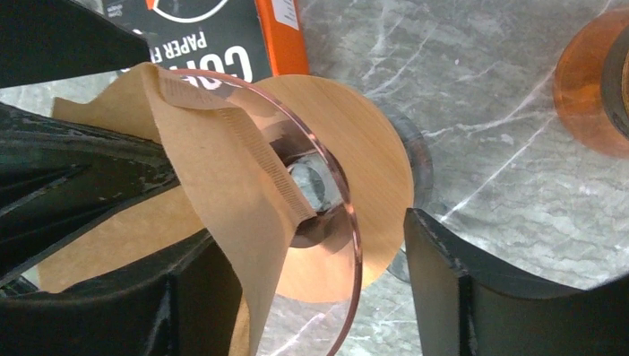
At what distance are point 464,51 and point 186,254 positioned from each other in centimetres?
22.8

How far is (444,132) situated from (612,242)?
12.9 cm

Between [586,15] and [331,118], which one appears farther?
[586,15]

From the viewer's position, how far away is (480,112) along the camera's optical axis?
25.6 centimetres

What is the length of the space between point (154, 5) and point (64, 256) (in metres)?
0.201

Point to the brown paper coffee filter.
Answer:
[218, 169]

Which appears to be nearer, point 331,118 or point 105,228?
point 105,228

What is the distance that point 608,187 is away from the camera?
23.3 cm

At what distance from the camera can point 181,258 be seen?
0.095 meters

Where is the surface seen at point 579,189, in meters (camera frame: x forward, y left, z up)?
(0.240, -0.173, -0.008)

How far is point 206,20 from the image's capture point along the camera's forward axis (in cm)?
26.5

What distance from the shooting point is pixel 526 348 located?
53 millimetres

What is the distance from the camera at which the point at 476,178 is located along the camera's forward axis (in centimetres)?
26.6

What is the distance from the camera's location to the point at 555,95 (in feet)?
0.740

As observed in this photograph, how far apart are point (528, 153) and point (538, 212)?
0.133 ft

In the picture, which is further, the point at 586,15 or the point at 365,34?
the point at 365,34

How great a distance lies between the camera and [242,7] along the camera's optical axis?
251 mm

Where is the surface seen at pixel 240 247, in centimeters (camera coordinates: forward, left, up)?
(10.7, 2.0, -1.9)
